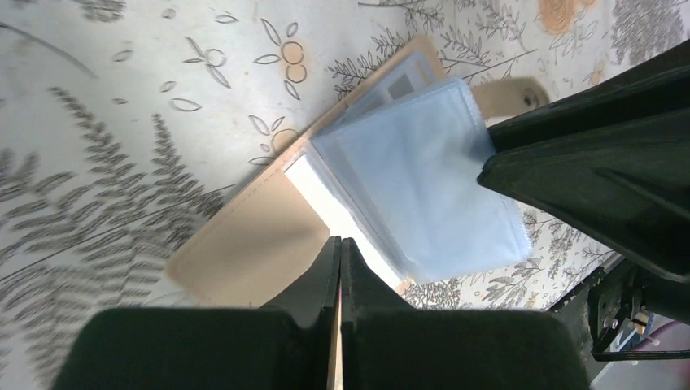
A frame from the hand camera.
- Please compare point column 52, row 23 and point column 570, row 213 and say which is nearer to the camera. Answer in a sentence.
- Point column 52, row 23 is the nearer one.
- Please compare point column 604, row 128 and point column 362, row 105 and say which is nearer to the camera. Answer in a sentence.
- Point column 604, row 128 is the nearer one.
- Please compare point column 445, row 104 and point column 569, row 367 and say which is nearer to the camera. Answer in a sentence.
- Point column 569, row 367 is the nearer one.
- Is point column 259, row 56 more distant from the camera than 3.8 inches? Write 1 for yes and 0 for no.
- 1
